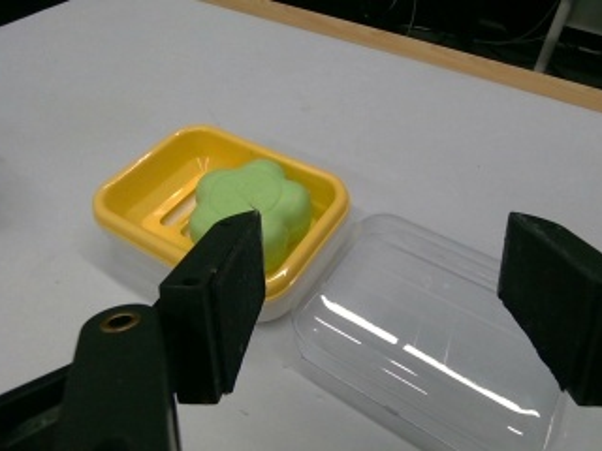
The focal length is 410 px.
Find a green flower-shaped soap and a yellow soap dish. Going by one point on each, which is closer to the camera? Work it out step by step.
Green flower-shaped soap: at (253, 202), depth ≈ 21.1 cm
Yellow soap dish: at (126, 202), depth ≈ 24.1 cm
Comparison: 21.1 < 24.1
Answer: green flower-shaped soap
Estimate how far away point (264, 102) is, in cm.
34.7
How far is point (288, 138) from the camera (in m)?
0.317
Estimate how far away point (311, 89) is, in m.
0.362
